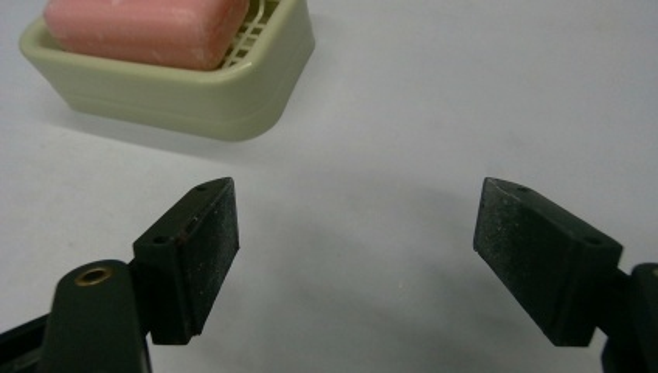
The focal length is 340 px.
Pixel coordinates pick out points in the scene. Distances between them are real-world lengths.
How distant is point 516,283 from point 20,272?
0.17 m

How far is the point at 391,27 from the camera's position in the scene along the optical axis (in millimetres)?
186

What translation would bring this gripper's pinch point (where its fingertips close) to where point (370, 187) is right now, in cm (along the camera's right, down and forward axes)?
(0.8, -0.8, 2.3)

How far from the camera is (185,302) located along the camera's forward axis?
69 millimetres

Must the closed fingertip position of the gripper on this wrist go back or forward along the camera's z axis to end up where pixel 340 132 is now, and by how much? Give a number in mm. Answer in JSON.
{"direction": "forward", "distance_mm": 38}

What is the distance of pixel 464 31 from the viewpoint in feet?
0.59

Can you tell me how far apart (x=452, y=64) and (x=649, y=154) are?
0.290ft

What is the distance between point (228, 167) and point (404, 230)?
7.8cm

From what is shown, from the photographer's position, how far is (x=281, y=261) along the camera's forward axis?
123mm

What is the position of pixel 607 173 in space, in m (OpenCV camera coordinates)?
(0.109, -0.006, 0.130)

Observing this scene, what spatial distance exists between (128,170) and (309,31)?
0.360 feet

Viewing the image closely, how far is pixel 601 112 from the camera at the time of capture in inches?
5.70

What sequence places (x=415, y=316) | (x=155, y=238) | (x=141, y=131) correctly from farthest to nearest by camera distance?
(x=141, y=131) → (x=415, y=316) → (x=155, y=238)

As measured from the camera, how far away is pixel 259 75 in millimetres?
135

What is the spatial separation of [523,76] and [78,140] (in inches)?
8.52

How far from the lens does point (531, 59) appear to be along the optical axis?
6.48 inches

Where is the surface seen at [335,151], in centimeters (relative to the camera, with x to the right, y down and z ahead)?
(0.4, -1.5, 14.6)

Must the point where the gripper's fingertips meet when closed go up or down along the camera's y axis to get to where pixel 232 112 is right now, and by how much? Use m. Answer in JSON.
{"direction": "up", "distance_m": 0.039}

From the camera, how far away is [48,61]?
0.478 ft

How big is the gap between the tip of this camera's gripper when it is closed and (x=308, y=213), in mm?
25

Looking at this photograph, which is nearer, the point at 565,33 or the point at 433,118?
the point at 433,118

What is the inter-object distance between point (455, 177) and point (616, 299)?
2.95 inches

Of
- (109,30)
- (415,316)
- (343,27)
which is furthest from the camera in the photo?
(343,27)

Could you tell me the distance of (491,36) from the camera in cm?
17.6

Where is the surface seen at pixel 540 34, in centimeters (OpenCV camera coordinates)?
(11.0, -7.9, 17.3)

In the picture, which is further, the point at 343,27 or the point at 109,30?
the point at 343,27

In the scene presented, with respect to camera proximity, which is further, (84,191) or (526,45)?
(526,45)
